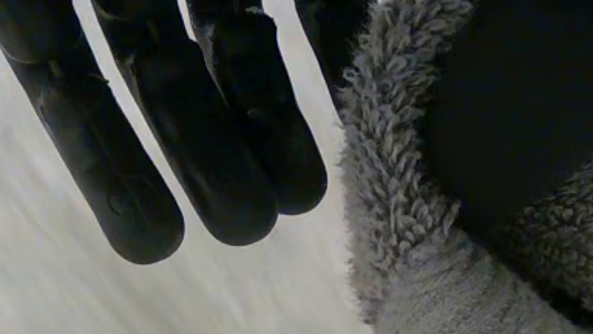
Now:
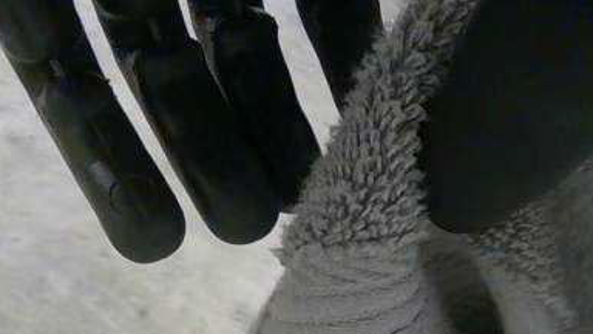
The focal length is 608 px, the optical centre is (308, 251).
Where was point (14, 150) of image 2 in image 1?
[272, 242]
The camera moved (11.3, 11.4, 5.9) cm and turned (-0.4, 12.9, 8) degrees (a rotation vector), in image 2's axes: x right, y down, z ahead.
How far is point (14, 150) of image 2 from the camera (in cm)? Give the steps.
Match in image 1: (272, 242)
Lens distortion: small
With the camera's turn undone = (272, 242) rotated by (0.4, -12.9, -8) degrees = (130, 252)
Shift in x = 130 - 14 = 116 px
Pixels from centre = 130 - 308 = -178 px
Depth = (focal length · move right - pixels from centre · move ahead) / shift = (608 · 11.3 - (-178) · 5.9) / 116 = (6870.4 - (-1050.2)) / 116 = 7920.6 / 116 = 68.3 cm
